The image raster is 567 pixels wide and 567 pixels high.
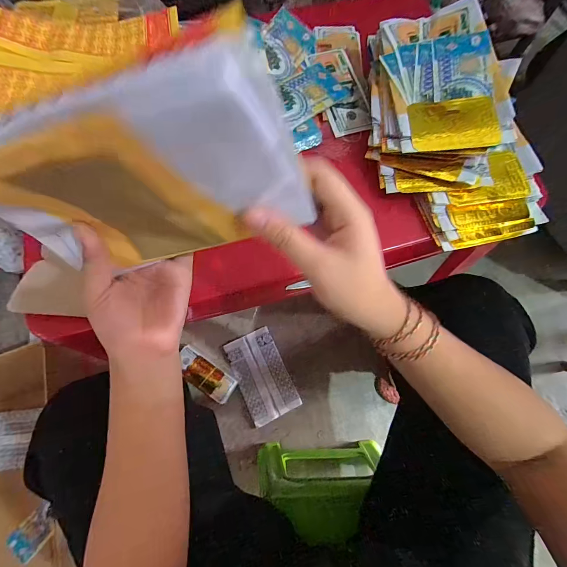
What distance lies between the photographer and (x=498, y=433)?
25.8cm

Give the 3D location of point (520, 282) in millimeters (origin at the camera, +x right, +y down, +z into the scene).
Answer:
(658, -3, 828)

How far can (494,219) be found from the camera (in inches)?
13.67

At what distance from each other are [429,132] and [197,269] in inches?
12.20

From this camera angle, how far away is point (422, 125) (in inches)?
13.38

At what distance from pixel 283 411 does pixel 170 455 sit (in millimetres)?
531

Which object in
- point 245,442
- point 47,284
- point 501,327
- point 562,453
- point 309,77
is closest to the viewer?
point 562,453

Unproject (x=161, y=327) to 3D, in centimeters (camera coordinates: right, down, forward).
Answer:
(-10.3, 3.7, 26.3)

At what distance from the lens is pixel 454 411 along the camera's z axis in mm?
272

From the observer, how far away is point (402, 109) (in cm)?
34.8

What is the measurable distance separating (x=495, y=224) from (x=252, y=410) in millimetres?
652

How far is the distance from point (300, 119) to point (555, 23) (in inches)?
56.72

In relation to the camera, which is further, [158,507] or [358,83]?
[358,83]

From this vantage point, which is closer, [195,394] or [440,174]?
[440,174]

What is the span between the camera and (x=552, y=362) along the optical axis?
2.602 ft

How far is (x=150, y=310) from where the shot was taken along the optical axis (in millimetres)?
259

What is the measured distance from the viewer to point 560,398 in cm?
78.1

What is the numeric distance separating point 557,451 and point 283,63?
536 millimetres

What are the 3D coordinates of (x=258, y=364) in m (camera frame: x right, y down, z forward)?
(-0.066, 0.210, 0.801)

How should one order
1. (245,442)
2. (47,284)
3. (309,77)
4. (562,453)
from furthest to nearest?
(245,442), (309,77), (47,284), (562,453)

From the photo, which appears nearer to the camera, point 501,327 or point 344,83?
point 501,327

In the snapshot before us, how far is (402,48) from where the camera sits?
377mm

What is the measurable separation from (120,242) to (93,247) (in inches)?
0.68
